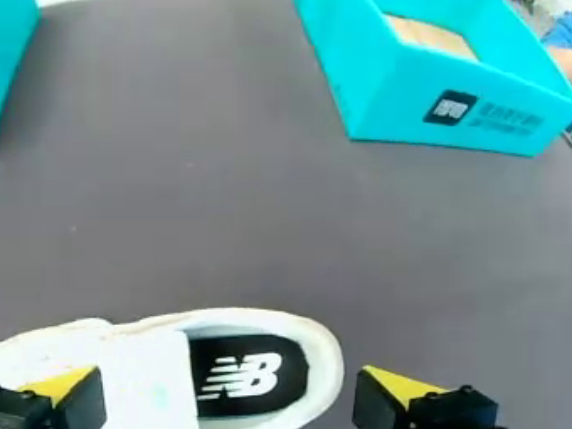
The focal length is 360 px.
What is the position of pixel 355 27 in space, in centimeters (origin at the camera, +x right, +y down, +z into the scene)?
(8.0, -19.7, 33.5)

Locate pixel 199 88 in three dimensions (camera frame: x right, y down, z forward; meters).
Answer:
(-0.094, -0.145, 0.378)

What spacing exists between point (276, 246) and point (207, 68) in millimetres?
236

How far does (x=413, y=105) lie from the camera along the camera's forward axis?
0.344m

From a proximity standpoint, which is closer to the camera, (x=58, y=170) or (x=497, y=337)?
(x=58, y=170)

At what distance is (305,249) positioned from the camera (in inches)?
12.57

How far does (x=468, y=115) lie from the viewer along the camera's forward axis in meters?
0.368

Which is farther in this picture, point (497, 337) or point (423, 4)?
point (423, 4)

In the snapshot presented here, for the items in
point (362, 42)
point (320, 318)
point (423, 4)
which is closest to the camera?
point (320, 318)

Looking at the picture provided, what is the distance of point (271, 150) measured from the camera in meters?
0.360

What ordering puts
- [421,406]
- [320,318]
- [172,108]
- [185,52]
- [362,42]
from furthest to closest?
[185,52], [172,108], [362,42], [320,318], [421,406]

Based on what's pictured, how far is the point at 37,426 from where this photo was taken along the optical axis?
0.182 ft

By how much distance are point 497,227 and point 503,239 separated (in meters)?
0.017

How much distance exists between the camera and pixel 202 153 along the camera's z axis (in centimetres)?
34.0

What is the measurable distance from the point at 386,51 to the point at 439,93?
82 millimetres

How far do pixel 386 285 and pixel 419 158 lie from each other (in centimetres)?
17.1

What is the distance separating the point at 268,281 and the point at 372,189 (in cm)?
15.3

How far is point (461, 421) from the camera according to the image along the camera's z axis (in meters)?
0.066

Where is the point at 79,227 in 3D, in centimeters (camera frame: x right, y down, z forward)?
(-18.4, 1.0, 27.9)

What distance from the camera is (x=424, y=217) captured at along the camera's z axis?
1.211ft

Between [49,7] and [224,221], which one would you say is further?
[49,7]

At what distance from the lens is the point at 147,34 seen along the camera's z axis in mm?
407

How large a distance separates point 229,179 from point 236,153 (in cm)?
3.1
